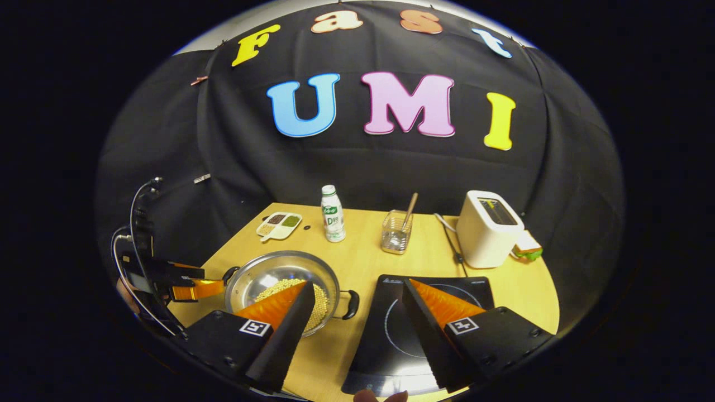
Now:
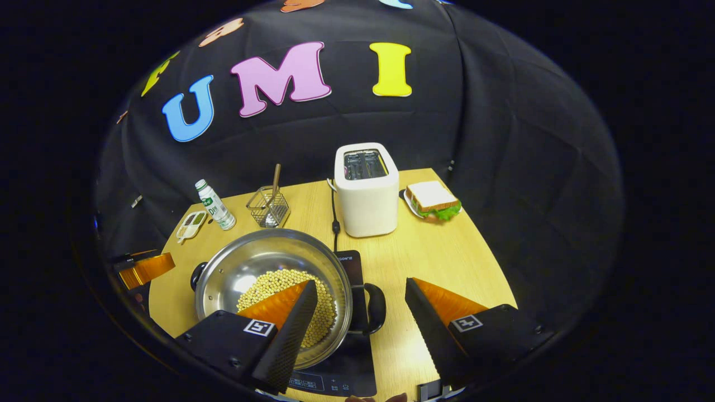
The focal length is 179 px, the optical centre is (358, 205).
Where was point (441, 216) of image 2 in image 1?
[529, 258]
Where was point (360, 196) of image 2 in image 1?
[500, 237]
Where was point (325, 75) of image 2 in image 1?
[452, 115]
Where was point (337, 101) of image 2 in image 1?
[455, 143]
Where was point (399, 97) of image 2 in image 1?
[501, 150]
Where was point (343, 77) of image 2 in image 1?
[464, 121]
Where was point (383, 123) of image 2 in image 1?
[485, 171]
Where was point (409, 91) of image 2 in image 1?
[509, 146]
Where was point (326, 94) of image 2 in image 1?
[449, 134]
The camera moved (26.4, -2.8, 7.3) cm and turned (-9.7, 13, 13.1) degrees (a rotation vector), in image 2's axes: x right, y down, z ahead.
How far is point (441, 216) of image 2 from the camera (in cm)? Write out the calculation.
Same point in image 1: (529, 258)
Lens distortion: too large to triangulate
Depth: about 38.5 cm
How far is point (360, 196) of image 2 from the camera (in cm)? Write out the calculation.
Same point in image 1: (500, 237)
Lens distortion: too large to triangulate
Depth: about 33.3 cm
